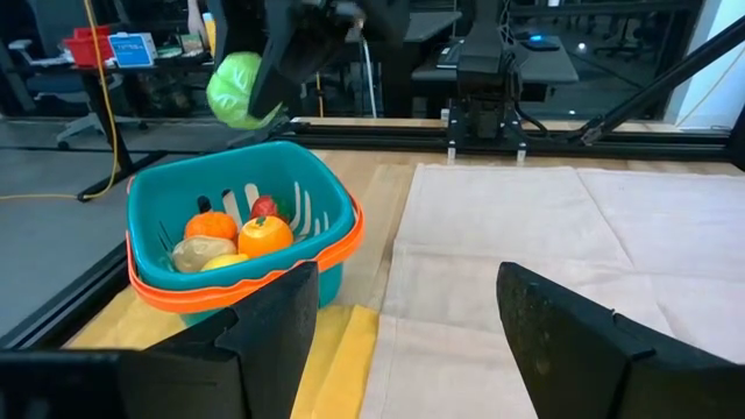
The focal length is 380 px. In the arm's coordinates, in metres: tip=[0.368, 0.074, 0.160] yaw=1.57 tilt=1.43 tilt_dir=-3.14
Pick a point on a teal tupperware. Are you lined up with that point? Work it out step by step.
Teal tupperware: at (157, 203)
Spot straight below the gripper: below the picture
Error right in the picture ≈ -0.230 m
Error up in the picture ≈ 0.242 m
Picture right, in the arm's axes = (cos(yaw), sin(yaw)) = (cos(1.57), sin(1.57)) = (0.001, 1.000)
Picture up, in the arm's axes = (-sin(yaw), cos(yaw)) = (-1.000, 0.001)
Move = error right × picture right + error up × picture up = -0.230 × (0.001, 1.000) + 0.242 × (-1.000, 0.001) = (-0.242, -0.230) m
New position = tip + move = (0.368, 0.074) + (-0.242, -0.230) = (0.126, -0.156) m
Length of the move = √((-0.242)² + (-0.230)²) = 0.334 m
Lined up (within 0.02 m)? 0.334 ≥ 0.02, so no
